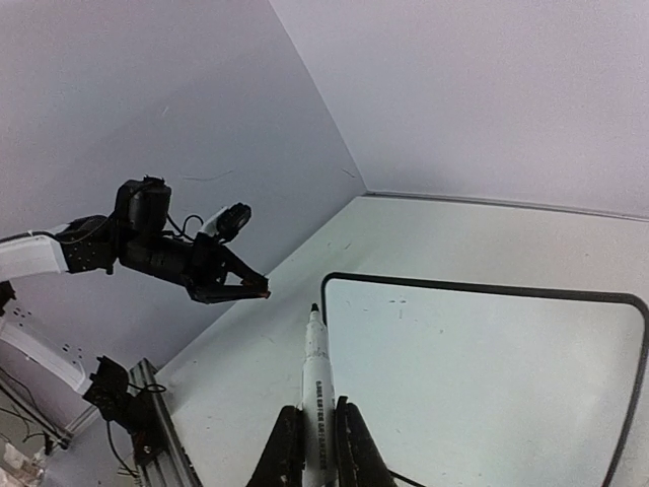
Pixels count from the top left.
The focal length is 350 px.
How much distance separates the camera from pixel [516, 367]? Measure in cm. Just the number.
21.0
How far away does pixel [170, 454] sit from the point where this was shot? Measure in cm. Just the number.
46.4
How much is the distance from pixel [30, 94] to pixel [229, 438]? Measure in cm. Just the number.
73.6
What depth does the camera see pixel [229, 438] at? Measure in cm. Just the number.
46.4
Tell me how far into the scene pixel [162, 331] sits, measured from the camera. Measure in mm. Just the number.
728
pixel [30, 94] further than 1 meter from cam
no
